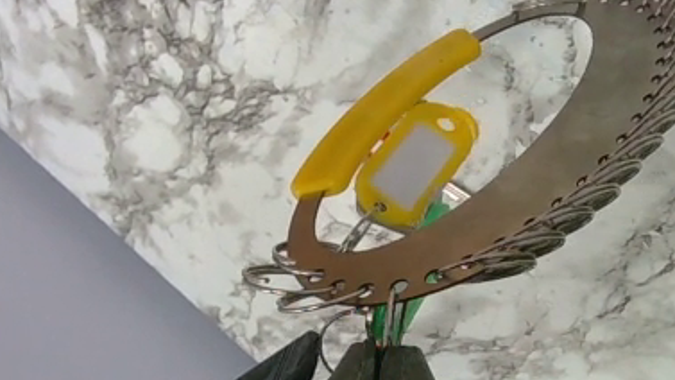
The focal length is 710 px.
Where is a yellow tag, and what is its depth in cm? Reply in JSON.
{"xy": [423, 151], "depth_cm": 18.2}
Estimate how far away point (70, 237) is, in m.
0.715
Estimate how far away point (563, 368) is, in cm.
45.9
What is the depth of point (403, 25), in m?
0.340
